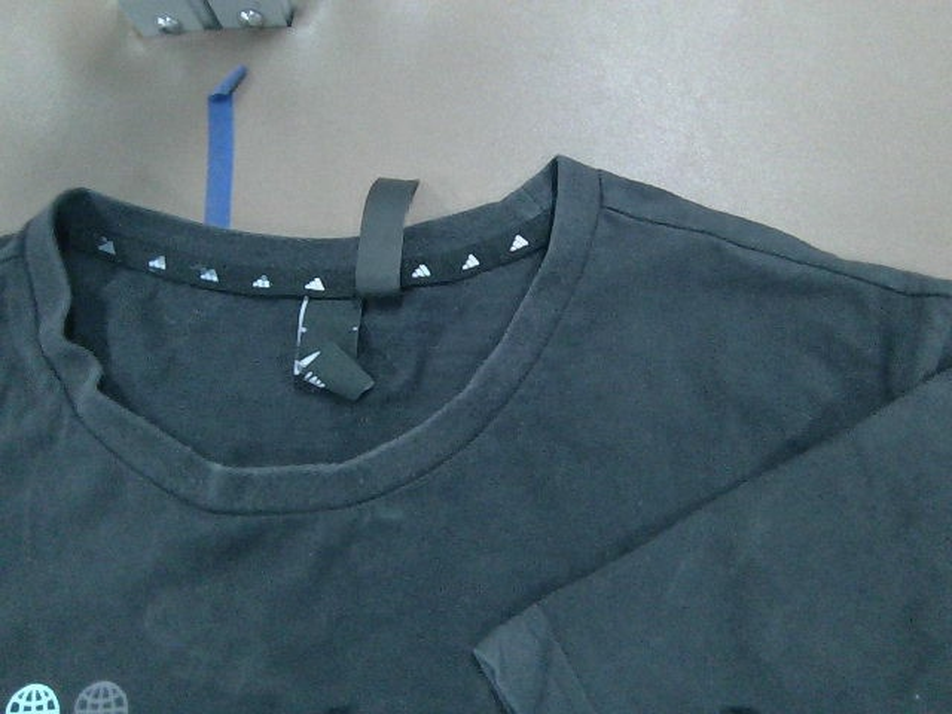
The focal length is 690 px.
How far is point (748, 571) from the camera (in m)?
0.227
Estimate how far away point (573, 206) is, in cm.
25.0
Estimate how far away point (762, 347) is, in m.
0.243
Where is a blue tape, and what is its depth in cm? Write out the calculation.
Position in the image: (219, 100)
Opposite edges: (212, 224), (228, 74)
Span in pixels = √((228 − 212)² + (224 − 74)²) = 151 px
Actual span ≈ 6.2 cm
Depth = focal length × actual span ÷ span in pixels = 690 × 6.2 ÷ 151 = 28.3 cm
